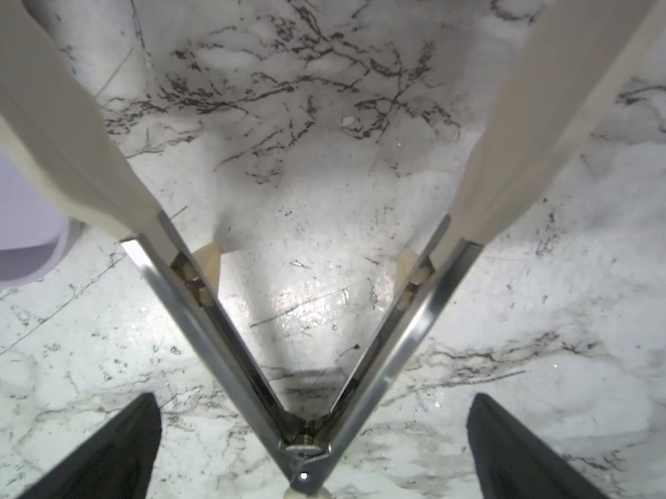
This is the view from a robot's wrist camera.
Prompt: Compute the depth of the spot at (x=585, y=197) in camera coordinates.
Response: 5.1 in

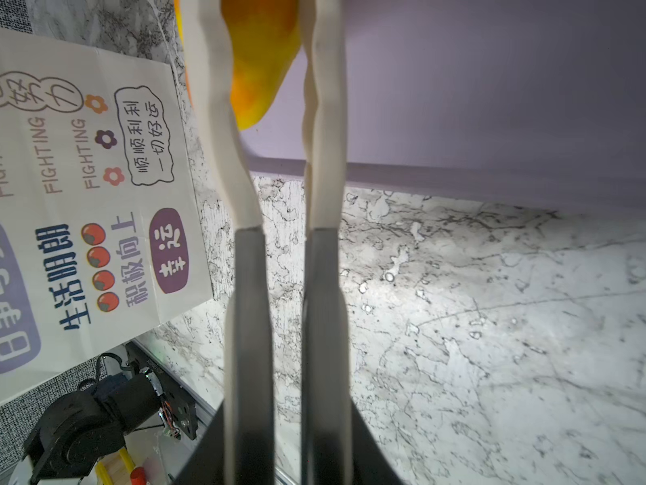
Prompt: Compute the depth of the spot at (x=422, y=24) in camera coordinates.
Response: 4.8 in

